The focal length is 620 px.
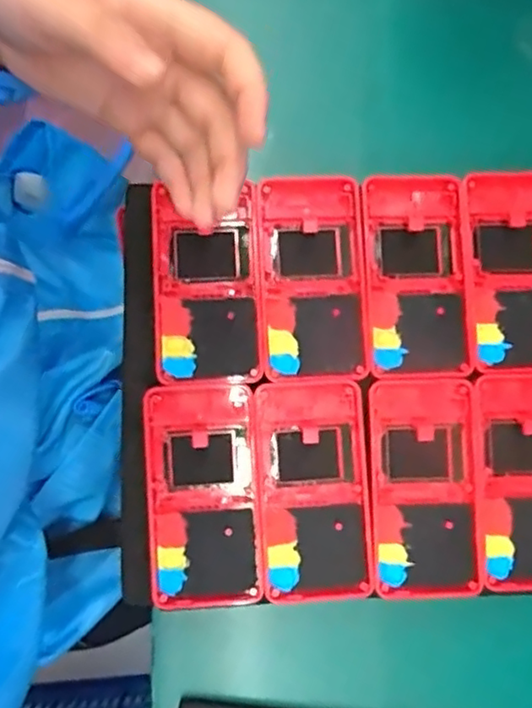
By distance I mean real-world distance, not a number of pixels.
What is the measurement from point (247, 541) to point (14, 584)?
4.88 inches

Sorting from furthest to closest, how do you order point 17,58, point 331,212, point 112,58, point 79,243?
point 79,243 > point 331,212 > point 17,58 > point 112,58

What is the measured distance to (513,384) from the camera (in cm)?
36.2

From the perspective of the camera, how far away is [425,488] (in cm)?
35.6

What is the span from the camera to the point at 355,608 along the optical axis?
352 millimetres

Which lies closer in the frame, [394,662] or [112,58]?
[112,58]

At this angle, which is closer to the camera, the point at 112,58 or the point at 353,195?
the point at 112,58

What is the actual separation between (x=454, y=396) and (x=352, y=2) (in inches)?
13.88

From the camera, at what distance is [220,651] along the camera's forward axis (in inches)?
14.33

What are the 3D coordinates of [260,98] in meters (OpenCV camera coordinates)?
(-0.002, -0.102, 0.249)

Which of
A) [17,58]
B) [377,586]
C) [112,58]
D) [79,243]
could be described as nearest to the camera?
[112,58]

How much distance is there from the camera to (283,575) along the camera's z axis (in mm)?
342

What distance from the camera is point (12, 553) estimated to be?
1.073 ft

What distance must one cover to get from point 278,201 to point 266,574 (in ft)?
0.714

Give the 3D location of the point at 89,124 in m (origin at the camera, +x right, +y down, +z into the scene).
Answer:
(-0.170, -0.222, 0.599)

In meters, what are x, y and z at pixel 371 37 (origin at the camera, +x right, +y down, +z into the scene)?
(0.088, -0.263, 0.522)

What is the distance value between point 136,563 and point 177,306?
14.9 centimetres

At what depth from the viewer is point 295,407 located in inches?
13.97

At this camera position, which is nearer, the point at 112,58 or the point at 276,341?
the point at 112,58

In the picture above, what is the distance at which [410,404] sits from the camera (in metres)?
0.361

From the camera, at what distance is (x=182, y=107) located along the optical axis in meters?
0.287

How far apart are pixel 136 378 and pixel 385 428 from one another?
0.149 m

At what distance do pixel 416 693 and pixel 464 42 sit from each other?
44.8 centimetres
